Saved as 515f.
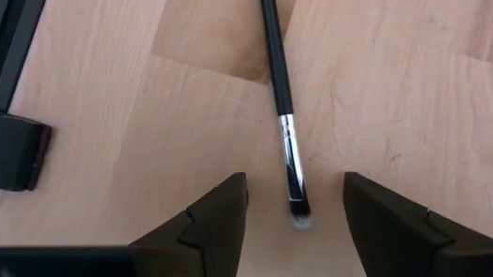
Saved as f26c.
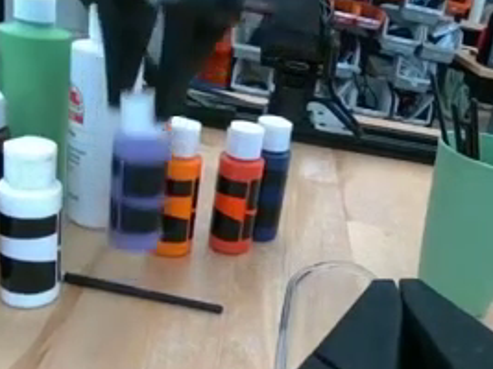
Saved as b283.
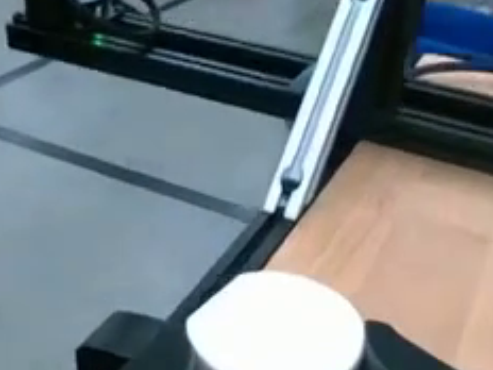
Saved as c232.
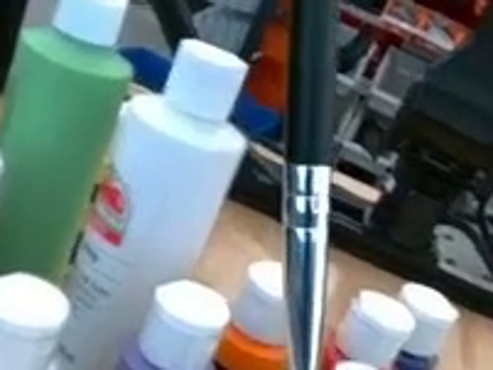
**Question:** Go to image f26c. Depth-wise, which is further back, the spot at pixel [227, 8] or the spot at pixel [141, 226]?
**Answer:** spot at pixel [141, 226]

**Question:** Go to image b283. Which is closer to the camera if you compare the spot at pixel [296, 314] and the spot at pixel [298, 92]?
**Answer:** spot at pixel [296, 314]

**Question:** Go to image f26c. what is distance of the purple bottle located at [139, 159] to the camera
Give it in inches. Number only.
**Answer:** 14.7

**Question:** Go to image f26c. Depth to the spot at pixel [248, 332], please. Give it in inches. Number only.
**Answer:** 15.0

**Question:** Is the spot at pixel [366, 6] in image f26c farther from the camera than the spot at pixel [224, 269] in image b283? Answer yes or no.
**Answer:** yes

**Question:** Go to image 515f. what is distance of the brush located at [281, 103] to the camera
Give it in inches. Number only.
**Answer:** 4.0

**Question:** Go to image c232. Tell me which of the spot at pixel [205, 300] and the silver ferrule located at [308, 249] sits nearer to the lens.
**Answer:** silver ferrule located at [308, 249]

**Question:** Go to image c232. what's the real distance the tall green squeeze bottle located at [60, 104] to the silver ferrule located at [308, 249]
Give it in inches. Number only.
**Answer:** 9.8

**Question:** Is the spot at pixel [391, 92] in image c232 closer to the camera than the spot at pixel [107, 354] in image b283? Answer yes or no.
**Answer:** no

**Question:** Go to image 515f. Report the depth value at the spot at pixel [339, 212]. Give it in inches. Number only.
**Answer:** 3.9

